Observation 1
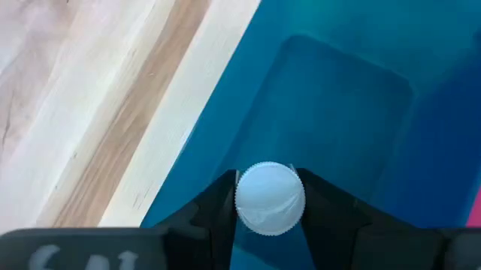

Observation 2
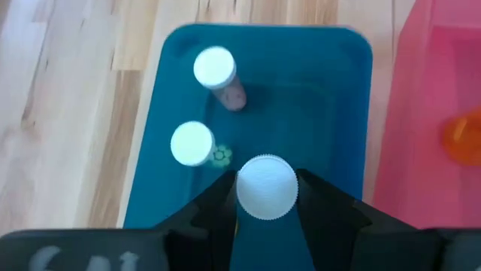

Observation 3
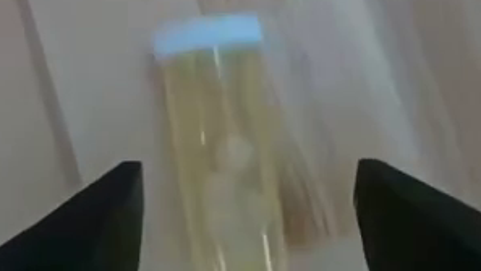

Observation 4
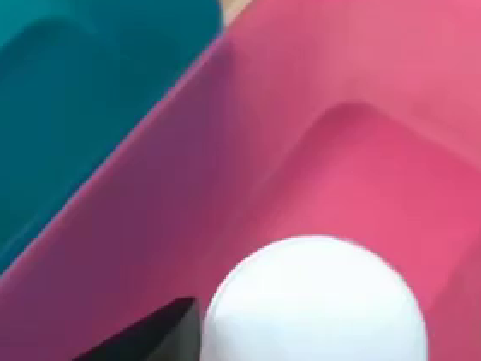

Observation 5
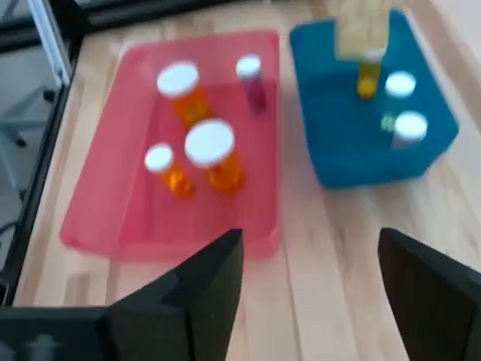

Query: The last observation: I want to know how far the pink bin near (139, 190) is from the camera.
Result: About 37.2 centimeters.
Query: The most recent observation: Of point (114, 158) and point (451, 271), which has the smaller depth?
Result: Point (451, 271).
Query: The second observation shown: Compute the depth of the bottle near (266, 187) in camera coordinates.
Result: About 10.0 centimeters.
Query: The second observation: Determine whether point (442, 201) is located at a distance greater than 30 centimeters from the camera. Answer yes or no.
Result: No.
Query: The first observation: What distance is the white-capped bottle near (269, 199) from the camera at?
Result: About 8.7 centimeters.
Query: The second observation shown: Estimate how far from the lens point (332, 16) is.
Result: About 21.3 centimeters.
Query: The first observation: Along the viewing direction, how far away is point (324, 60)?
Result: About 18.8 centimeters.
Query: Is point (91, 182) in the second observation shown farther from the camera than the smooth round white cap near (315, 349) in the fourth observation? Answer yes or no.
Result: Yes.
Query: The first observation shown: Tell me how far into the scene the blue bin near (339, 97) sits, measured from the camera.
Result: About 18.3 centimeters.
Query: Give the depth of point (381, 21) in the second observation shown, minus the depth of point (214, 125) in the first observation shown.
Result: 7.4 centimeters.
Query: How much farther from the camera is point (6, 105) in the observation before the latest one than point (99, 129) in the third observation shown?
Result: 9.2 centimeters.
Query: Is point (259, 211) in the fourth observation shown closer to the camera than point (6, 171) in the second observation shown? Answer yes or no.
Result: Yes.
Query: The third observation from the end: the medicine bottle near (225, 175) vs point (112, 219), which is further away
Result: The medicine bottle near (225, 175).
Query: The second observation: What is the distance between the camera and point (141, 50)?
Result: About 24.0 centimeters.
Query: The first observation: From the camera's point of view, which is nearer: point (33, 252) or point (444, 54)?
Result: Point (33, 252).
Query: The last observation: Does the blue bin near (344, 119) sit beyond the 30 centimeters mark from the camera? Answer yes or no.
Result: Yes.
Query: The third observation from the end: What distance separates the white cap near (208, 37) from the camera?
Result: About 13.9 centimeters.
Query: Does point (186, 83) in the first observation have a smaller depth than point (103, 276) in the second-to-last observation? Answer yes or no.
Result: No.
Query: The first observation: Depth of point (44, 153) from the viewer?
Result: About 18.7 centimeters.
